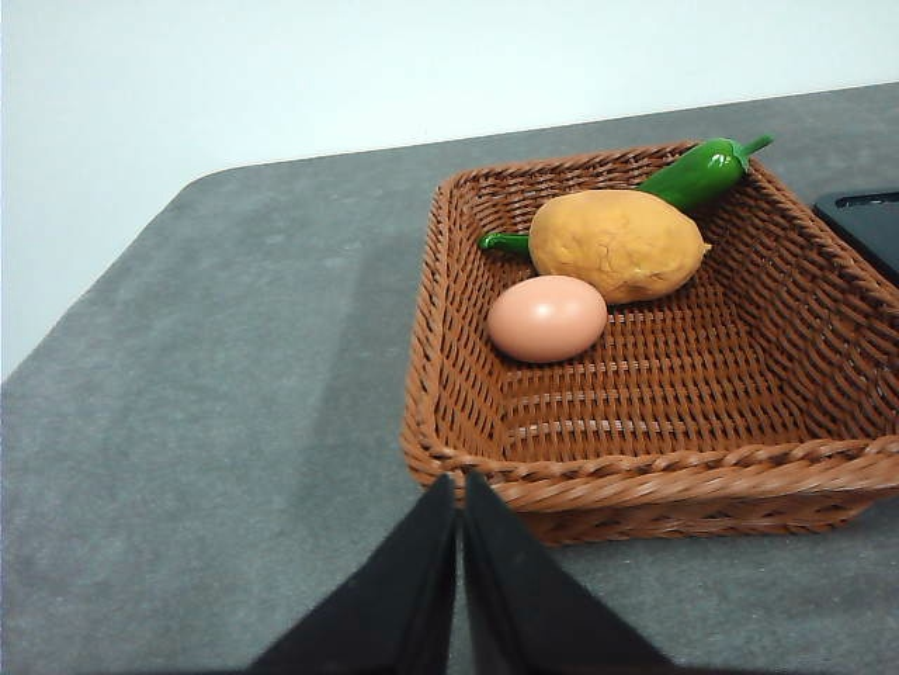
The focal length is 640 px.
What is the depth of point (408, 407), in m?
0.23
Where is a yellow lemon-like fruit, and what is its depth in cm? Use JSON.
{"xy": [625, 242], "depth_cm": 32.3}
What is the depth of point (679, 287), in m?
0.37
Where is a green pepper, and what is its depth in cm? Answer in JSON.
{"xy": [710, 168], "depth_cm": 36.2}
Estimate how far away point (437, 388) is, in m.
0.24
